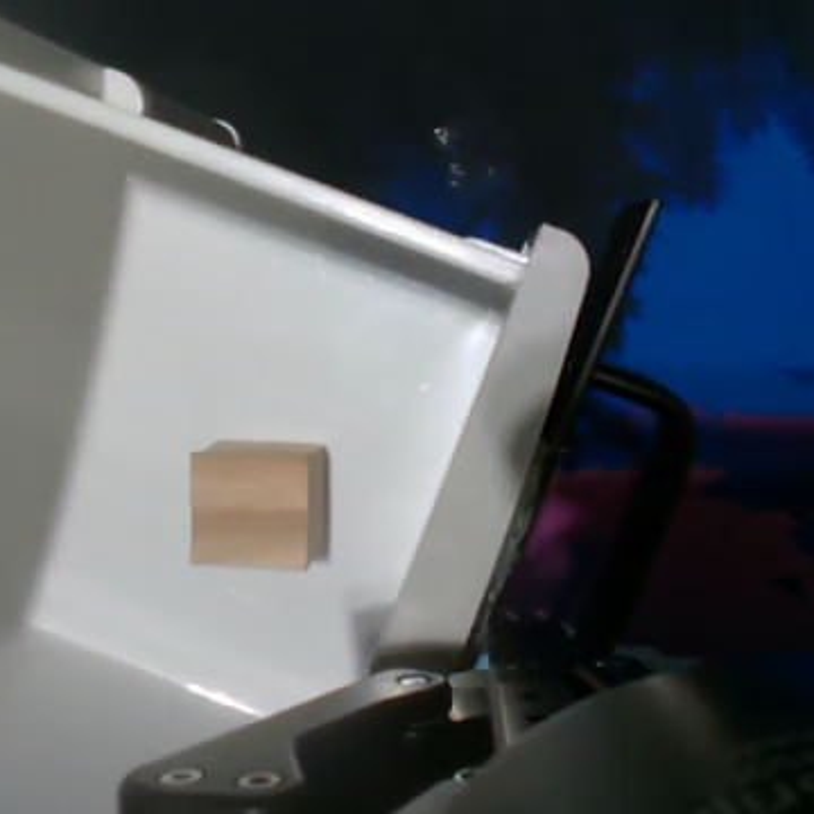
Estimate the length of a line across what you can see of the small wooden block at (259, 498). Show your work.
True span ≈ 3.5 cm
Edge pixels: (258, 566), (261, 444)
Span in pixels = √((261 − 258)² + (566 − 444)²) = 122 px
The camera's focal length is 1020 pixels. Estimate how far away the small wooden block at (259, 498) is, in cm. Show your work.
Distance from the camera = focal length × true span / span in pixels = 1020 × 3.5 / 122 = 29.3 cm
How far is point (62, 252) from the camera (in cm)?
27.8
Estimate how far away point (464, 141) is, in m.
0.366
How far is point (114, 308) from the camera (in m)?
0.298
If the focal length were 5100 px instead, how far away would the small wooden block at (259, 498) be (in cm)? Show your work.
Distance from the camera = focal length × true span / span in pixels = 5100 × 3.5 / 122 = 146.3 cm
